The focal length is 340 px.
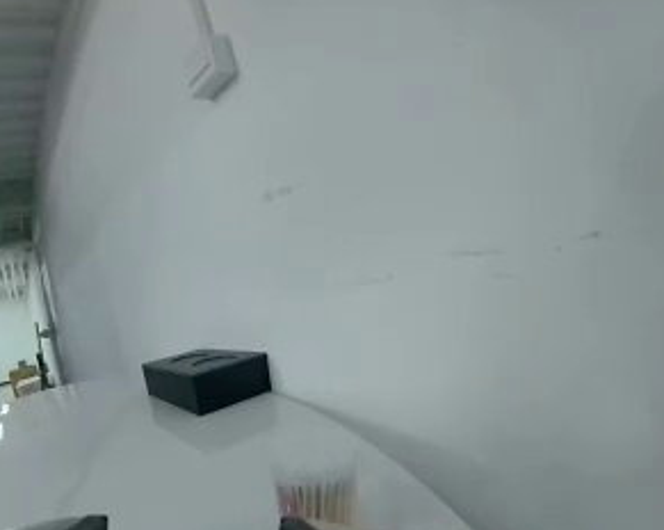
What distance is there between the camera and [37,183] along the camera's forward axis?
2.373m

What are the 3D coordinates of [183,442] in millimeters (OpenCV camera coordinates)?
(-178, 226, 375)

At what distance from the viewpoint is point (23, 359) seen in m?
2.789

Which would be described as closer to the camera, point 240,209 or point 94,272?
point 240,209

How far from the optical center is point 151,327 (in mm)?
914

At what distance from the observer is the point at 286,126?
515 mm

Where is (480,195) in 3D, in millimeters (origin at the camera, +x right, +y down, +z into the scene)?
(146, -69, 364)

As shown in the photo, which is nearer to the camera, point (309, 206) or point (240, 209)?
point (309, 206)

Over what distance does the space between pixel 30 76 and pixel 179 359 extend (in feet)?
7.662

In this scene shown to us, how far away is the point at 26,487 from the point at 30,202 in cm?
389.0

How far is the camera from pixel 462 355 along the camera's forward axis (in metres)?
0.377

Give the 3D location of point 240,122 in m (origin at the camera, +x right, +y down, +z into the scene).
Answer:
(-0.138, -0.245, 0.576)

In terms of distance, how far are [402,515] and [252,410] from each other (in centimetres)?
30.4

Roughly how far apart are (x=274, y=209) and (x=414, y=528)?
0.451 meters

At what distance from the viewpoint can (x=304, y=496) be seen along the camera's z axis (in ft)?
0.574

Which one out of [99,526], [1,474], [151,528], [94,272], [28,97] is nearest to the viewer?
[99,526]

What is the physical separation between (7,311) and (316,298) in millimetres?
4239

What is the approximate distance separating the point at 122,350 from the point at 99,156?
0.773 m

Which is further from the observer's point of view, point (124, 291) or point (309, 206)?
point (124, 291)

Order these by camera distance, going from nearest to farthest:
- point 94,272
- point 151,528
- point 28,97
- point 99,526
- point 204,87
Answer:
point 99,526 < point 151,528 < point 204,87 < point 94,272 < point 28,97

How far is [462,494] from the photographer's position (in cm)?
36.2

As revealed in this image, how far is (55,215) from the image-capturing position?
1.894m

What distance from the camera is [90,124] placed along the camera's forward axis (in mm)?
1136
